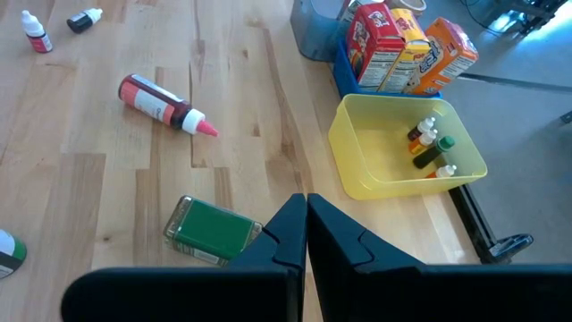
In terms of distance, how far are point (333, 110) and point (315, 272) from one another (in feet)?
1.227

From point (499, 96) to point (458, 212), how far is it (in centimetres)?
177.4

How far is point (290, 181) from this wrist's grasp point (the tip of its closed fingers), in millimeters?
250

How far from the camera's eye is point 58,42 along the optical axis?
1.197ft

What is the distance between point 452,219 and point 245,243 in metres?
0.300

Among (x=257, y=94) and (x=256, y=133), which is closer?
(x=256, y=133)

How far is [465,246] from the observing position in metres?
0.382

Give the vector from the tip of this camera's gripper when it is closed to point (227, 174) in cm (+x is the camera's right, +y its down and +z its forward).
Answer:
(-7.6, -0.2, 23.1)

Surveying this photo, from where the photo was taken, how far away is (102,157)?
30.9 cm

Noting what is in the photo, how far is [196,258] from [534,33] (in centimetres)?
316.4

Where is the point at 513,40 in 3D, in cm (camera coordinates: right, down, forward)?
(171.3, -89.2, 215.0)

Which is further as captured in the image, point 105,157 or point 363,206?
point 363,206

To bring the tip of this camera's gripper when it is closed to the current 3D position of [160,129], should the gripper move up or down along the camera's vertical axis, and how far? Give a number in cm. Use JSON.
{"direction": "up", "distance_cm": 5.5}

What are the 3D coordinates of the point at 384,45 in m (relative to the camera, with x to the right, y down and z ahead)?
(0.122, -0.140, 0.352)

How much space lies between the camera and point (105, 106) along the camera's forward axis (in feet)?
1.113

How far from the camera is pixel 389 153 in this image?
429 millimetres

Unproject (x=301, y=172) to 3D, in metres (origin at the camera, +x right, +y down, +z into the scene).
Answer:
(0.022, 0.015, 0.370)

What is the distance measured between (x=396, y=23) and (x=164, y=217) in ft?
1.172

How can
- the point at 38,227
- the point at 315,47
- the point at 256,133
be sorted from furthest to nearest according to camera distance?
1. the point at 315,47
2. the point at 256,133
3. the point at 38,227

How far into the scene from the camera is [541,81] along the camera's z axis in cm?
194.2

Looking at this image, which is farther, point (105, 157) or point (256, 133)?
point (256, 133)

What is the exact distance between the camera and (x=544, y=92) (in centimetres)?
194.5

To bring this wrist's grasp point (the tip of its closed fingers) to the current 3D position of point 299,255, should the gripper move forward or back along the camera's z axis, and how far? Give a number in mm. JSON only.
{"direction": "back", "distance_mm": 46}

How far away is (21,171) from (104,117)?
93mm

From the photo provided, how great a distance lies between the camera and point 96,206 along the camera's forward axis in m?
0.284

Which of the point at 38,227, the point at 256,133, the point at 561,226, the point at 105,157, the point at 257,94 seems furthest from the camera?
the point at 561,226

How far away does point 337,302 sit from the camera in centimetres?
7.0
